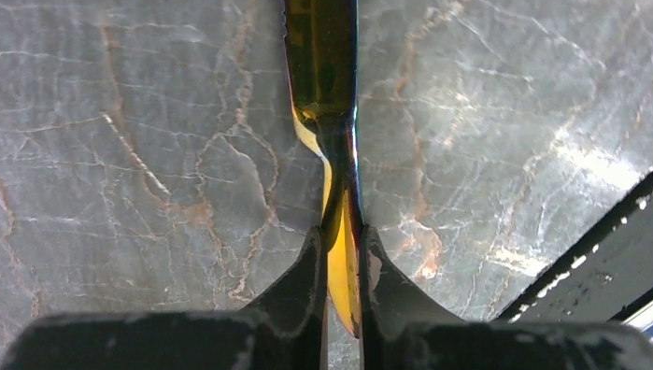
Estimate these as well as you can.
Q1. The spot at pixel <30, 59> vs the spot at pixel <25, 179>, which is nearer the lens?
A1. Should be the spot at pixel <30, 59>.

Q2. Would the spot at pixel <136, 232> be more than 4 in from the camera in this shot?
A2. yes

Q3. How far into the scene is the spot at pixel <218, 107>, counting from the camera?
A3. It's about 5.0 in away.

